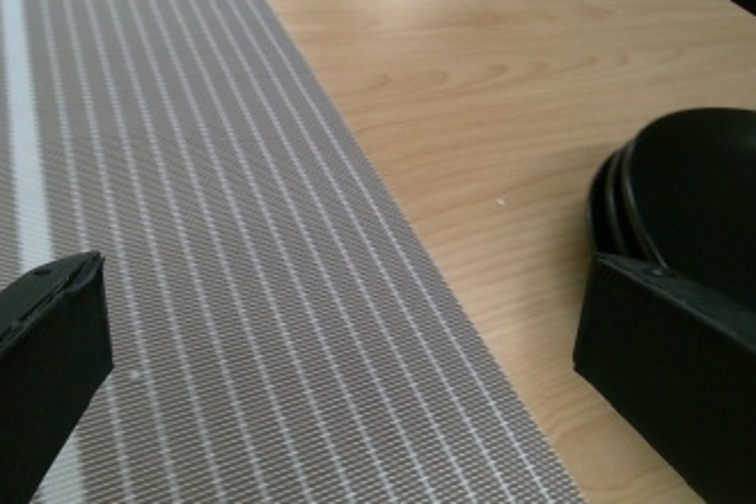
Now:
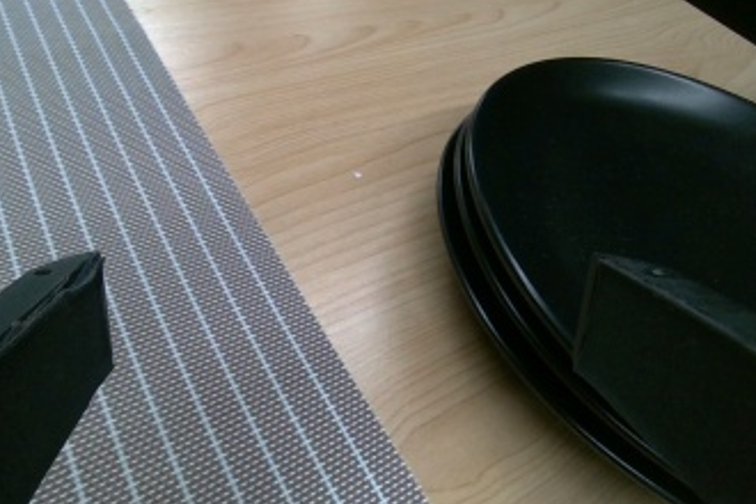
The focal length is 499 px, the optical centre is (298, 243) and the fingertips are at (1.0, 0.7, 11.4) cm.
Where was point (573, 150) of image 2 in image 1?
[716, 194]
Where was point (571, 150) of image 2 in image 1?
[714, 194]
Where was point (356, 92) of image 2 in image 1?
[493, 126]
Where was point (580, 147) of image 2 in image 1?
[722, 193]
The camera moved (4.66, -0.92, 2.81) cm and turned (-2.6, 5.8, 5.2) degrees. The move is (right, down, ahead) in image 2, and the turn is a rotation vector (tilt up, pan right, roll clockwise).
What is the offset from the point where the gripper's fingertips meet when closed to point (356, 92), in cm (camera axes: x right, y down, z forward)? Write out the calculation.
Same point in image 1: (493, 126)
Lens distortion: small
Corrected for the turn = (493, 126) rotated by (2.6, -5.8, -5.2) degrees = (427, 91)
Shift in x = 427 − 356 = 71 px
Pixels from centre = 427 − 298 = 129 px
Depth = (focal length × move right − pixels from centre × move ahead) ÷ shift = (499 × 4.66 − 129 × 2.81) ÷ 71 = (2325.34 − 362.49) ÷ 71 = 1962.85 ÷ 71 = 27.6 cm
Right of the camera = (x − centre x) × depth ÷ focal length = (356 − 298) × 27.6 ÷ 499 = 3.2 cm
Down from the camera = (y − centre y) × depth ÷ focal length = (92 − 243) × 27.6 ÷ 499 = -8.4 cm
From the fingertips = (right, down, depth) − fingertips = (3.2, -8.4, 27.6) − (1.0, 0.7, 11.4) = (2.2, -9.1, 16.2) cm
Would closing now pinch that exact spot? no
